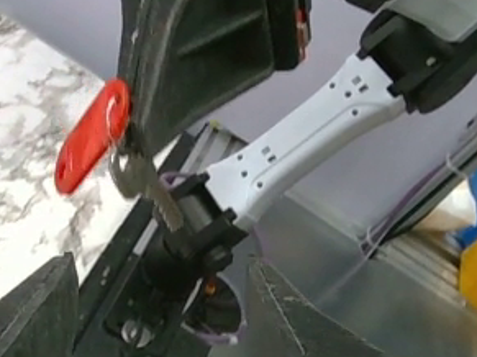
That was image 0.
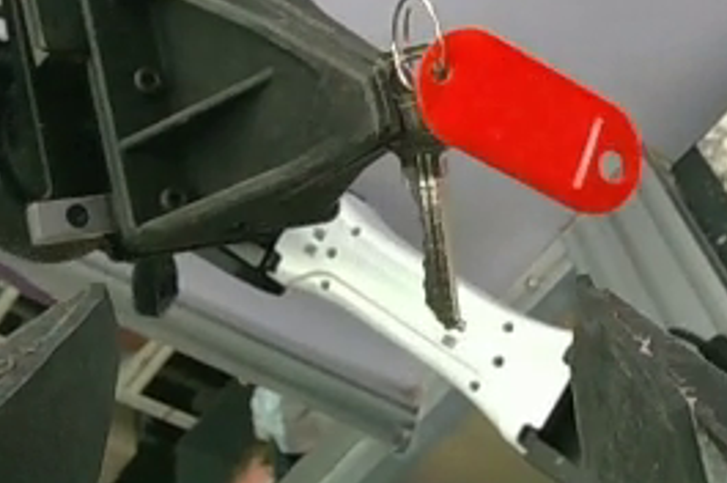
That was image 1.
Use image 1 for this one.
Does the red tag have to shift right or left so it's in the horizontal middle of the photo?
left
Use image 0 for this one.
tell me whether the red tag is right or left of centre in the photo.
left
